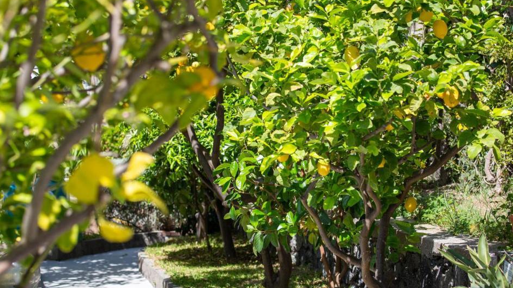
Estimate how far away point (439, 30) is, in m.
4.441
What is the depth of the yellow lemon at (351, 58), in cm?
454.3
